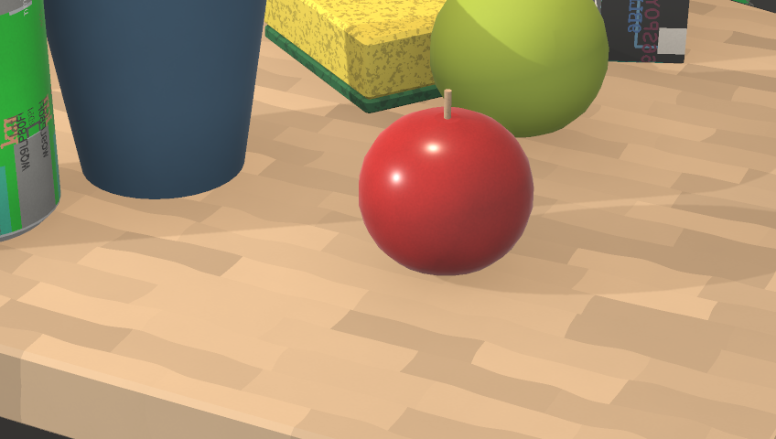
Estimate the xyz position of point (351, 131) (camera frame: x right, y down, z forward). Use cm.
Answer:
(-1.5, -3.6, 74.1)

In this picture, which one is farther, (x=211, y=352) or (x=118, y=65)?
(x=118, y=65)

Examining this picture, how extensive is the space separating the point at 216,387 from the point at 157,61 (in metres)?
0.14

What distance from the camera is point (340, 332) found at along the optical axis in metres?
0.60

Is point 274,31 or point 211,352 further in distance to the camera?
point 274,31

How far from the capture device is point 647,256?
64.9cm

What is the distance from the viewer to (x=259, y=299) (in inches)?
24.47

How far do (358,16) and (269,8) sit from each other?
68mm

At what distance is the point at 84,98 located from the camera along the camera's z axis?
669 mm

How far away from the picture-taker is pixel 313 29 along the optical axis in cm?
78.1

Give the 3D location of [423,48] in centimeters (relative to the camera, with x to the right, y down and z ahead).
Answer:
(1.5, -7.1, 75.5)

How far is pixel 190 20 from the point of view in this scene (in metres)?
0.64

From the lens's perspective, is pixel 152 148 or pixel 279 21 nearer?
pixel 152 148

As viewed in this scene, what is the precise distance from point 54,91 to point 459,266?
0.792 feet

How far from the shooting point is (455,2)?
0.71 metres

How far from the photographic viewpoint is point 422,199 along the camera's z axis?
603 millimetres

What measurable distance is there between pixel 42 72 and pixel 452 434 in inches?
8.18
